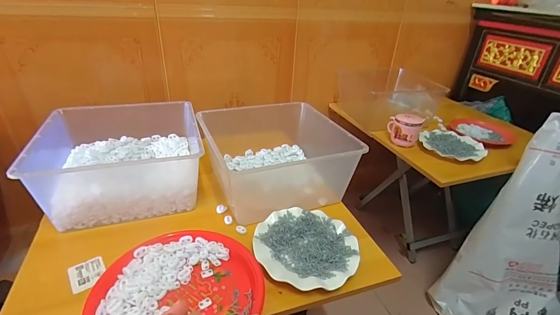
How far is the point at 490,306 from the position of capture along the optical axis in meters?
0.875

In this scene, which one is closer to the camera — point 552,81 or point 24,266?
point 24,266

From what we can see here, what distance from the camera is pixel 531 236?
78.5 cm

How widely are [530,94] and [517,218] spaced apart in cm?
48.9

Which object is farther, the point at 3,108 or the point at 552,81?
the point at 552,81

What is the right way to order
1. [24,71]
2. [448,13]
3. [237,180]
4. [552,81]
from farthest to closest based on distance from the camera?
[448,13]
[552,81]
[24,71]
[237,180]

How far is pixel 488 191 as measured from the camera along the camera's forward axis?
1007mm

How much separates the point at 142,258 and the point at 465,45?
4.361ft

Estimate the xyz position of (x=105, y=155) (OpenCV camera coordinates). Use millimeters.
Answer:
(-400, -5, 693)

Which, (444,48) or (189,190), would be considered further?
(444,48)

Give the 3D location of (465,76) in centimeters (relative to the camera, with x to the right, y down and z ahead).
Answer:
(75.3, -33.0, 122.9)

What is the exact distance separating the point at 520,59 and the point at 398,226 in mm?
733

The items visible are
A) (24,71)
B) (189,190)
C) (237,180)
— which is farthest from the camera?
(24,71)

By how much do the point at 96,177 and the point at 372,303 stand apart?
34.92 inches

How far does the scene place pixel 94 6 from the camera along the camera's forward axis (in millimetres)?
792

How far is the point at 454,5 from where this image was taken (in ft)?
3.751

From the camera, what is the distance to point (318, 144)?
2.566 ft

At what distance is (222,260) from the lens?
51.9cm

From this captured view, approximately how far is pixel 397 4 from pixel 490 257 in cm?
85.2

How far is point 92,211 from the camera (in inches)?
21.28

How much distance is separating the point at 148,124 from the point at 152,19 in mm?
312

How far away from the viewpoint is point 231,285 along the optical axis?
18.88 inches

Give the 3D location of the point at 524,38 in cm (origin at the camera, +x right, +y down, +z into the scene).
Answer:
(83.7, -40.9, 103.7)
